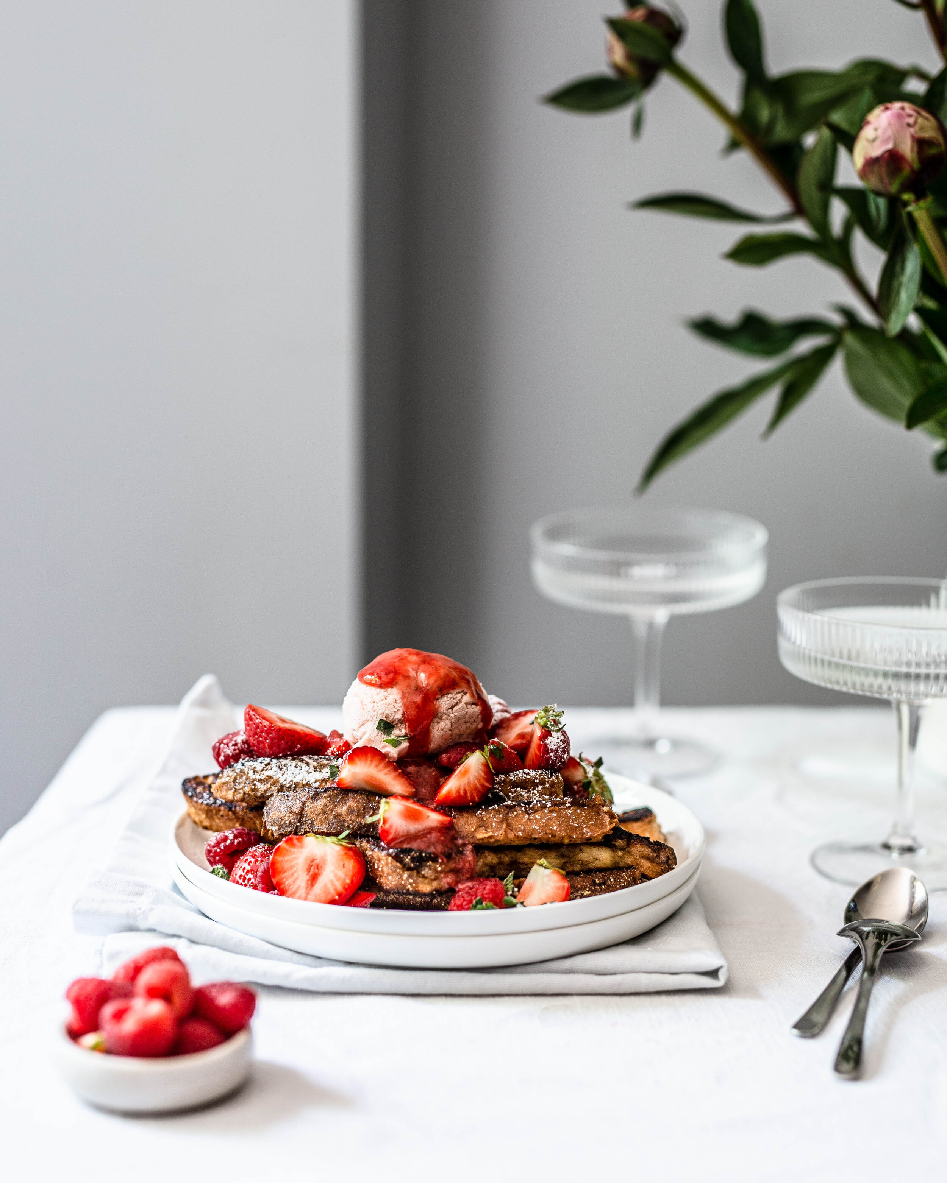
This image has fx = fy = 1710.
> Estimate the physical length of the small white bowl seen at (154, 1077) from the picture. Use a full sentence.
From one end to the other, the small white bowl seen at (154, 1077) is roughly 6.1 cm.
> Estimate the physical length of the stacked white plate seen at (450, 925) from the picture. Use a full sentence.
From one end to the other, the stacked white plate seen at (450, 925) is roughly 19.0 cm.
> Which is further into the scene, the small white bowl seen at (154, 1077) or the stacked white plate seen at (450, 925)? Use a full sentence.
For the small white bowl seen at (154, 1077) versus the stacked white plate seen at (450, 925), the deeper object is the stacked white plate.
